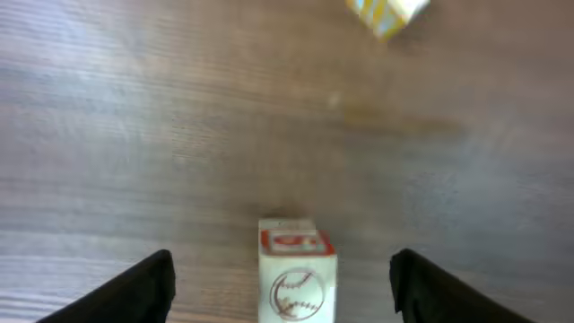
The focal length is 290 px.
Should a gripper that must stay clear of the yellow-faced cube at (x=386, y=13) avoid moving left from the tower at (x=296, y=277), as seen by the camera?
no

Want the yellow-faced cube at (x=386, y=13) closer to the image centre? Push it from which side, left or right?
right

